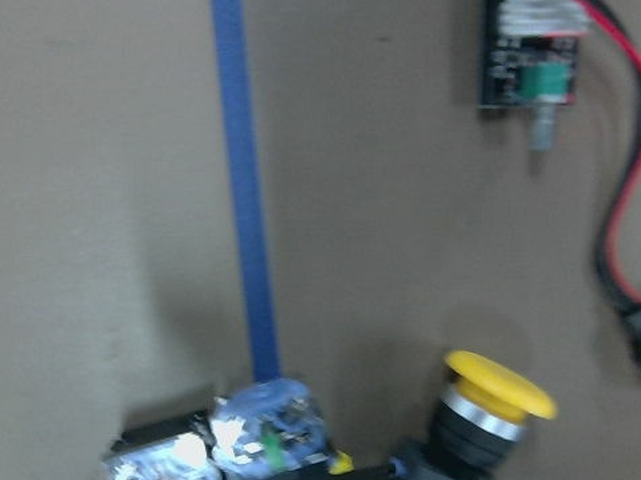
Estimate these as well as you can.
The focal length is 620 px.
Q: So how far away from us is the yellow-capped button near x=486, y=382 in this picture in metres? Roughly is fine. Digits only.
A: 0.20
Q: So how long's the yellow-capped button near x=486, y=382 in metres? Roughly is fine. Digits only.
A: 0.04
